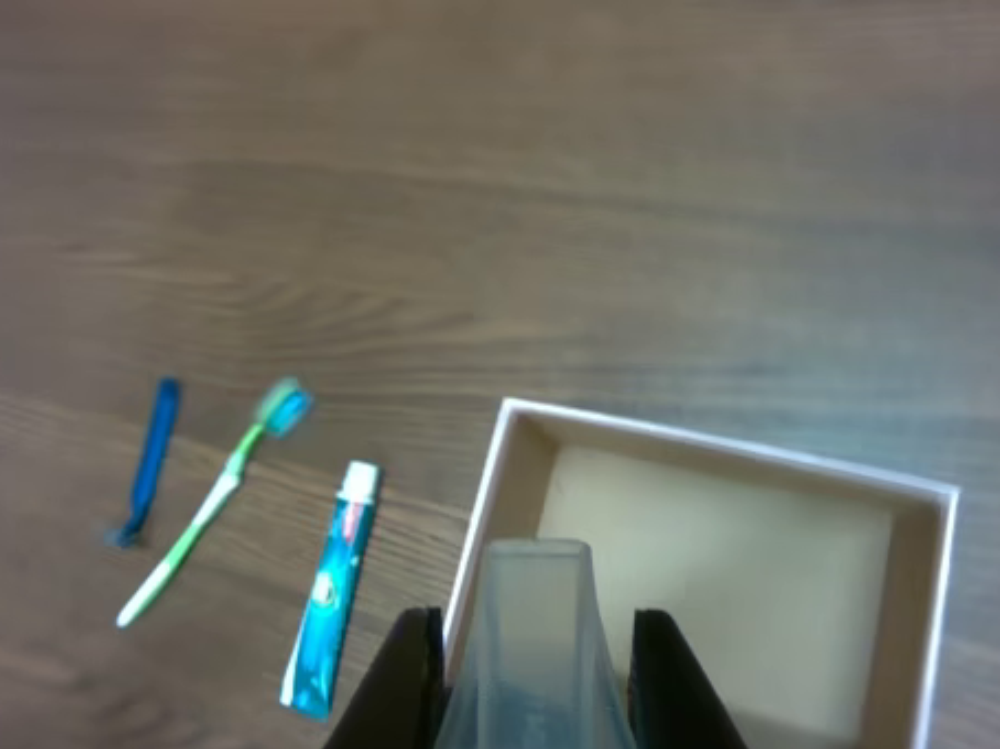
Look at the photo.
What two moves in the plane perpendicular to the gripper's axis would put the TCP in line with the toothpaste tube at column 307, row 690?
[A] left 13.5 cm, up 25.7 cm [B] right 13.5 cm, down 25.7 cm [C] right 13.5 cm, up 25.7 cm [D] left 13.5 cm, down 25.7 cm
[D] left 13.5 cm, down 25.7 cm
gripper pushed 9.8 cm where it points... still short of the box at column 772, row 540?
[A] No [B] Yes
[B] Yes
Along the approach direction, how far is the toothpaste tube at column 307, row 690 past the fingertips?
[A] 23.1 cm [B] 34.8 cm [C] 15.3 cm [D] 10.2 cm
[A] 23.1 cm
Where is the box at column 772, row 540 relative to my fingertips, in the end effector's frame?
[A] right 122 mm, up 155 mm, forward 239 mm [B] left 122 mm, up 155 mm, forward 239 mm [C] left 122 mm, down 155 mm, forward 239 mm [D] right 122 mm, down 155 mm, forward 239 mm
[D] right 122 mm, down 155 mm, forward 239 mm
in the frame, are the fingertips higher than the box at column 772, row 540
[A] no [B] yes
[A] no
